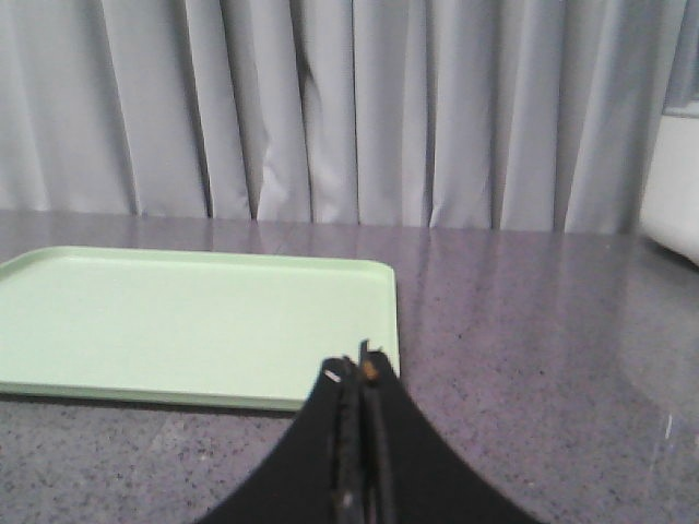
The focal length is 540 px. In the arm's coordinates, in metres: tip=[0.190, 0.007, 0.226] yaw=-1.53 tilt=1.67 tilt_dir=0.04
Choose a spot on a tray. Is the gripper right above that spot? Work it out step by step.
Tray: at (186, 323)
Spot straight below the gripper: below the image
Error right in the image ≈ -0.132 m
Error up in the image ≈ 0.288 m
Image right, in the arm's axes = (cos(yaw), sin(yaw)) = (cos(-1.53), sin(-1.53)) = (0.041, -0.999)
Image up, in the arm's axes = (-sin(yaw), cos(yaw)) = (0.999, 0.041)
Move = error right × image right + error up × image up = -0.132 × (0.041, -0.999) + 0.288 × (0.999, 0.041) = (0.282, 0.144) m
Target = tip + move = (0.190, 0.007) + (0.282, 0.144) = (0.472, 0.151) m
Length of the move = √(0.282² + 0.144²) = 0.317 m
Lined up (within 0.02 m)? 0.317 ≥ 0.02, so no
